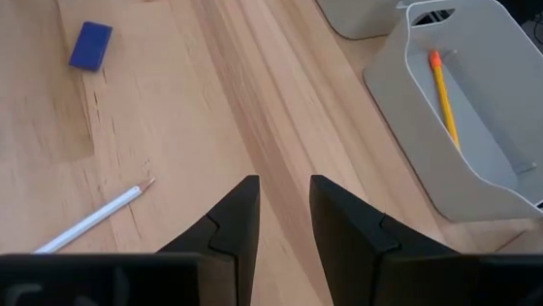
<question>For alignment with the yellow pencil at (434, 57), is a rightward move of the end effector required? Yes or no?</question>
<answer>Yes.</answer>
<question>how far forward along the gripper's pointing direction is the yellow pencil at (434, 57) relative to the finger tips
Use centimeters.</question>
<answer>27.2</answer>
